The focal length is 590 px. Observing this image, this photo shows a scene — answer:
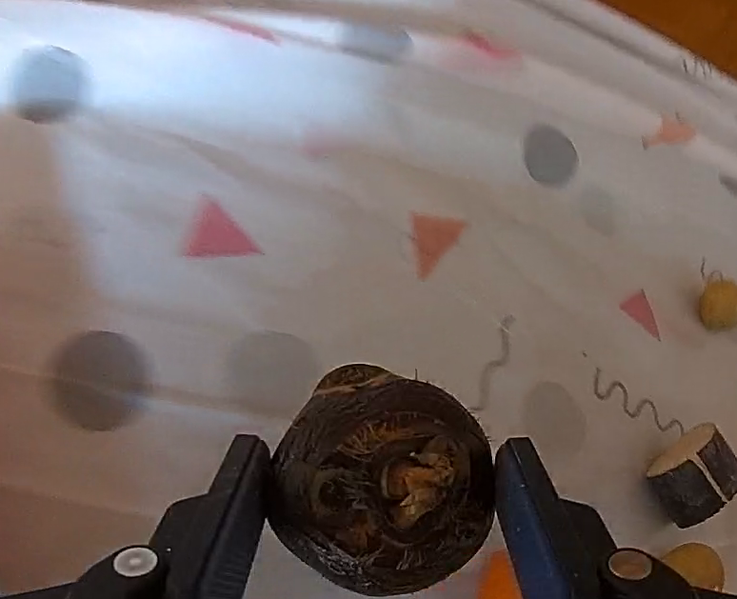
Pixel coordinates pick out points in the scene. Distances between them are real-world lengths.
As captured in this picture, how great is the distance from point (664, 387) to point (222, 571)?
21.4 cm

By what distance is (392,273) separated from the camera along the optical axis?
211 mm

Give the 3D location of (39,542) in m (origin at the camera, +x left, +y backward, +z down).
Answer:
(0.088, -0.129, 0.065)

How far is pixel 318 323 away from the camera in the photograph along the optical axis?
0.19 meters

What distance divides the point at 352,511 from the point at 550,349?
13.9 centimetres

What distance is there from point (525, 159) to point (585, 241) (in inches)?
1.84

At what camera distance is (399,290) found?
208 millimetres

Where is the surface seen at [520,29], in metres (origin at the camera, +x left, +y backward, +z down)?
(-0.084, -0.292, -0.150)

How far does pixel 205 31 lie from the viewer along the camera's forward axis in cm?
20.4

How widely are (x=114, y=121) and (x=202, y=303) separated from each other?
0.267 ft

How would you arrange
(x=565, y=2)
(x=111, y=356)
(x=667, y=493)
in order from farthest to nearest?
(x=565, y=2) → (x=667, y=493) → (x=111, y=356)

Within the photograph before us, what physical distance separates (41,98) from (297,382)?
144 millimetres

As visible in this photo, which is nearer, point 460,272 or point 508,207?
point 460,272

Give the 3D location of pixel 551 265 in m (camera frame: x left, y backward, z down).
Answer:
(-0.078, -0.240, -0.014)

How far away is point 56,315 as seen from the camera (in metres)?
0.16

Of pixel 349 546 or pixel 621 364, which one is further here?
pixel 621 364

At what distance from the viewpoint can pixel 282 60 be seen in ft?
0.71

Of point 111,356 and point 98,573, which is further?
point 111,356

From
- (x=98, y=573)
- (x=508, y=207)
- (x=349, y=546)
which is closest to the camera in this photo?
(x=98, y=573)

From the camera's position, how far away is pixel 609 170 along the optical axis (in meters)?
0.27

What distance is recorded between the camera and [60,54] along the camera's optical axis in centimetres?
18.6

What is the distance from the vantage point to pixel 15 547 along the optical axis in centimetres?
12.6

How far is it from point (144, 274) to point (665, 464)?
0.20 metres
